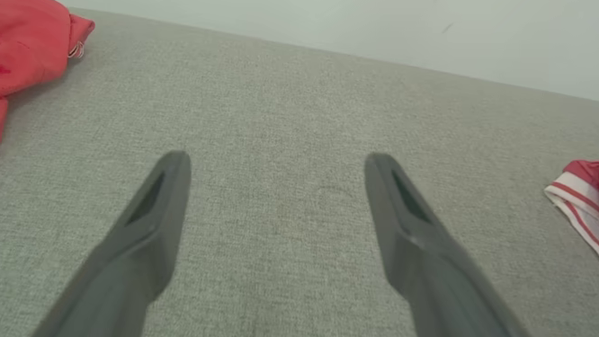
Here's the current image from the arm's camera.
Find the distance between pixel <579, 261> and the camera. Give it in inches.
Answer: 10.1 inches
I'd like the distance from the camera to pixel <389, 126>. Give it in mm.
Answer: 324 millimeters
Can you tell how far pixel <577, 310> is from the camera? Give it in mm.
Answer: 230 millimeters
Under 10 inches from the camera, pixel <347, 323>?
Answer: Yes
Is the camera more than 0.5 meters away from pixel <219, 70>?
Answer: No
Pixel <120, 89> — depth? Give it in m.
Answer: 0.293 meters
